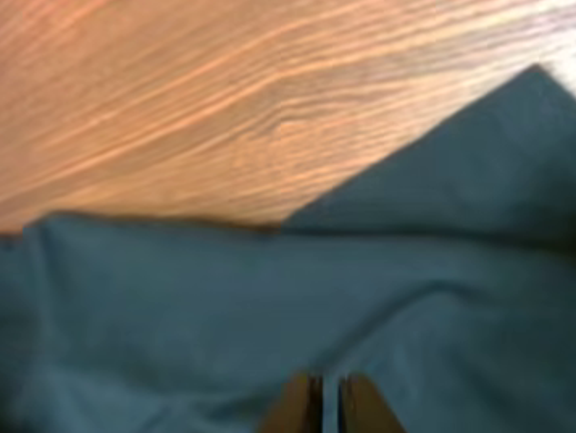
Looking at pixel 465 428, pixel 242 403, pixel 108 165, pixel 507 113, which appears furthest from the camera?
pixel 108 165

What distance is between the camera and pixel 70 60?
12.78 inches

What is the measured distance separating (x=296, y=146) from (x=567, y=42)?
12.4cm

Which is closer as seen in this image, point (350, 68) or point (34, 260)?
point (350, 68)

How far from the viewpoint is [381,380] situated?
245 millimetres

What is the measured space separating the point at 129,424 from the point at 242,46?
23.8cm

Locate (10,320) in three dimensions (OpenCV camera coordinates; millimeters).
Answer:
(-193, 73, 382)

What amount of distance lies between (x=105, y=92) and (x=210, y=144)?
0.082 m

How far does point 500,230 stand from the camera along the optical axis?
0.206 m

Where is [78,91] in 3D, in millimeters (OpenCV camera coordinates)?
(-126, -76, 324)

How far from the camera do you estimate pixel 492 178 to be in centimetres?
20.6

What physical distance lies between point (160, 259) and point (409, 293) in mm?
149

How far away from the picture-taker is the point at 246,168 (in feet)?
0.880

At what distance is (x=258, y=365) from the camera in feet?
0.922

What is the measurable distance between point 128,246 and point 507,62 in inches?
9.14

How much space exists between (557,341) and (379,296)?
0.251 feet

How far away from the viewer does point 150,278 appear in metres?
0.315

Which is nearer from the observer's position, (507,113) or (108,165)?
(507,113)

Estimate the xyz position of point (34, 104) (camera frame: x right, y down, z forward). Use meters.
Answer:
(-0.162, -0.072, 0.348)

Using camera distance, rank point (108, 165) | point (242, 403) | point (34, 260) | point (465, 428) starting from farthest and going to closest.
point (34, 260)
point (108, 165)
point (242, 403)
point (465, 428)

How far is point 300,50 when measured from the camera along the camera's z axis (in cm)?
24.3

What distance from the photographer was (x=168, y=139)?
293 millimetres

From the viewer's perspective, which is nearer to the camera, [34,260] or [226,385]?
[226,385]
